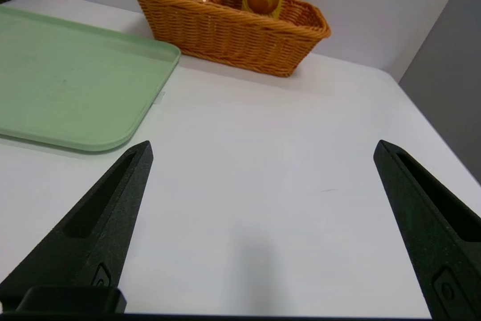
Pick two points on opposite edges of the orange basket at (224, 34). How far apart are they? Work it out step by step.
Actual span ≈ 25.2 cm
Opposite edges: (155, 38), (323, 38)
Span in pixels = 323 − 155 = 168 px
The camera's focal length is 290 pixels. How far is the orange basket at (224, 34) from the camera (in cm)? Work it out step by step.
Depth = focal length × actual span ÷ span in pixels = 290 × 25.2 ÷ 168 = 43.5 cm
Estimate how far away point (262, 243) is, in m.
0.22
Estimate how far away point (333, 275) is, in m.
0.21
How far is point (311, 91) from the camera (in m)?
0.45
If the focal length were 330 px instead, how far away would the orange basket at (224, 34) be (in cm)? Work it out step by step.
Depth = focal length × actual span ÷ span in pixels = 330 × 25.2 ÷ 168 = 49.5 cm
